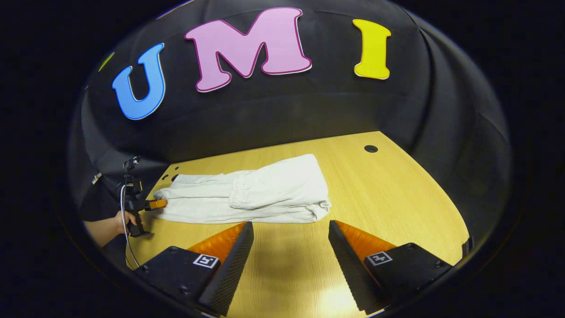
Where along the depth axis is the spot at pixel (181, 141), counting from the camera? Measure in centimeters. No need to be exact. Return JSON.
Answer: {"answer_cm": 56}
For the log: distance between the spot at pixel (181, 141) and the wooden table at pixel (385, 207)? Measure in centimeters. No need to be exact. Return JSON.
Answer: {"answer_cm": 81}
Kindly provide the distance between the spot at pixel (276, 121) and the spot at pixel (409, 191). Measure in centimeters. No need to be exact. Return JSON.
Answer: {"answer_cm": 54}
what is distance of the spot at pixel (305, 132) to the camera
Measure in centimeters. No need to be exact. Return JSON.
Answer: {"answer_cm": 61}
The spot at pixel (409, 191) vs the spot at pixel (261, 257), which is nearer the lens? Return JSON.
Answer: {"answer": "spot at pixel (261, 257)"}
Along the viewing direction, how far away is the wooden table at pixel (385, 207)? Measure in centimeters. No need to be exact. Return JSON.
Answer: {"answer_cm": 31}
